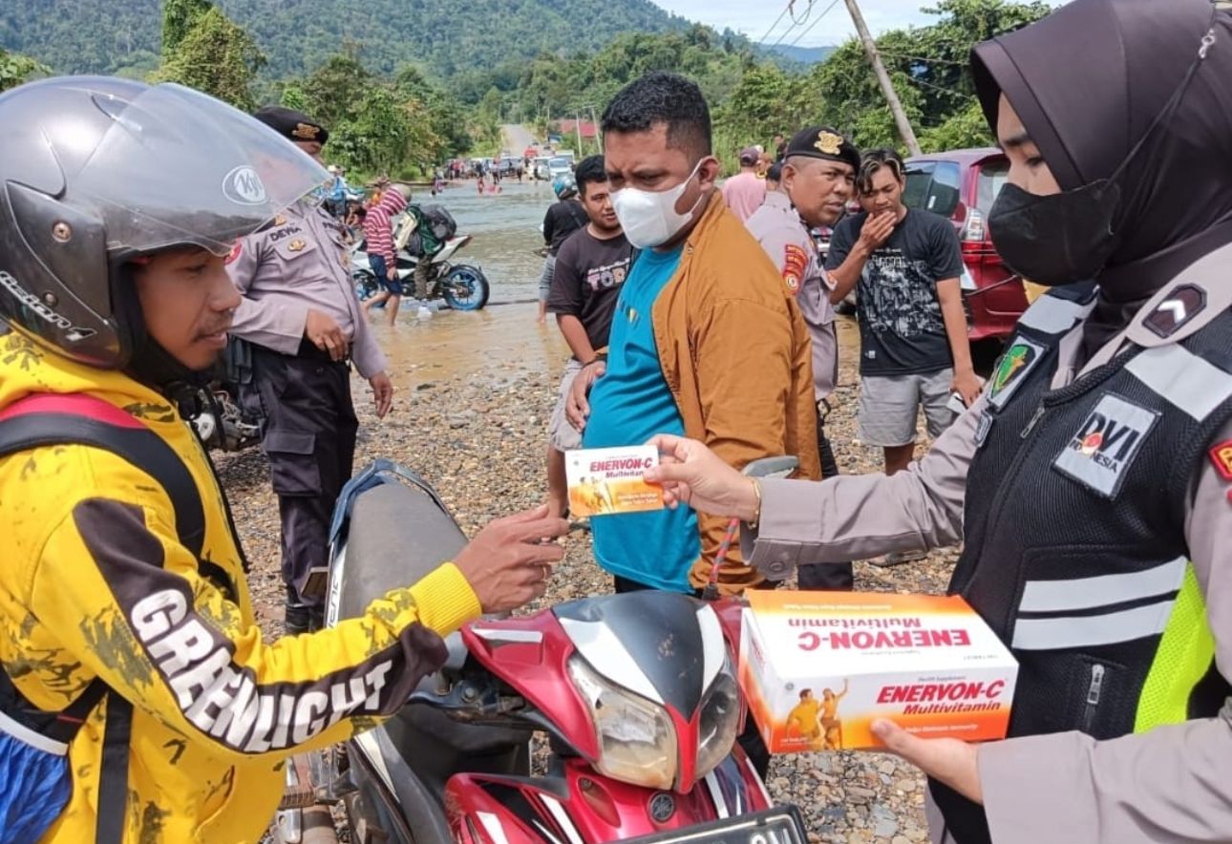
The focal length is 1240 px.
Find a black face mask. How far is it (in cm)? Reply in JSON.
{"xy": [1056, 232], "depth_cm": 138.2}
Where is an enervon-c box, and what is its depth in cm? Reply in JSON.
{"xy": [870, 669], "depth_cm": 130.5}
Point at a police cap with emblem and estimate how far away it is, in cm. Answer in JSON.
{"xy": [822, 145], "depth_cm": 314.1}
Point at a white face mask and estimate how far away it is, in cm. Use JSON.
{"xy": [652, 213], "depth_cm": 207.6}
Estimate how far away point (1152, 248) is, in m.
1.35
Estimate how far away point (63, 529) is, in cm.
131.0
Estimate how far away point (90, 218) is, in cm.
137.1
